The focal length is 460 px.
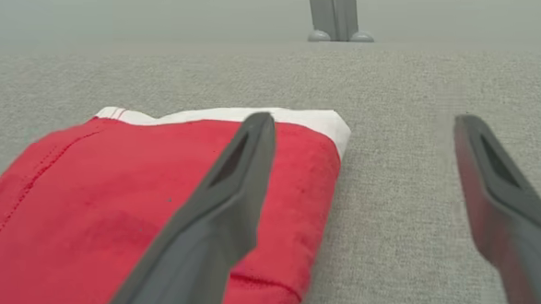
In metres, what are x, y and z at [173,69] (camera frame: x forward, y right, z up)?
(0.422, -0.085, 0.075)

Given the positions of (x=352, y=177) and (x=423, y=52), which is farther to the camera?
(x=423, y=52)

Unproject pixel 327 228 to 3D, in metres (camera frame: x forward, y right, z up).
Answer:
(0.243, 0.030, -0.040)

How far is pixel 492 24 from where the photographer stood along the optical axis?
63.3 centimetres

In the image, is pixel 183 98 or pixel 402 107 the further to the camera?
pixel 183 98

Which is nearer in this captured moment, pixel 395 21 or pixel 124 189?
pixel 124 189

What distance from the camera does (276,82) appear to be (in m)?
0.370

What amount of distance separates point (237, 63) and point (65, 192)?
0.700ft

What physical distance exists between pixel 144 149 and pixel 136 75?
19.3cm

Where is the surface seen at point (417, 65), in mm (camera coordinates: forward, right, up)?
(362, 122, 71)

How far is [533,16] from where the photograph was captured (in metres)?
0.605

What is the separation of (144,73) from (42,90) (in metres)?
0.086

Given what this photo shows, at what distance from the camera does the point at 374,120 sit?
0.304 metres

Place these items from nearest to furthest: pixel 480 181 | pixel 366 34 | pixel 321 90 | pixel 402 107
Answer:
pixel 480 181, pixel 402 107, pixel 321 90, pixel 366 34

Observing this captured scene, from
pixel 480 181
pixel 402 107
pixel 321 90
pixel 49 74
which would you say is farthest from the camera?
pixel 49 74

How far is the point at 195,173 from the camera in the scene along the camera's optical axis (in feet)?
0.763

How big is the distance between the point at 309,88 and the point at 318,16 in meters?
0.405

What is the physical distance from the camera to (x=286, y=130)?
0.806ft

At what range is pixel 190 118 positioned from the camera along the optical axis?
0.281 meters

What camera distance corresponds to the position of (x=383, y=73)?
358mm

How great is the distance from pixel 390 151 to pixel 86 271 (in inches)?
6.70

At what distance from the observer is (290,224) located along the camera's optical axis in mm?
206

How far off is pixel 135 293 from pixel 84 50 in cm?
47.8
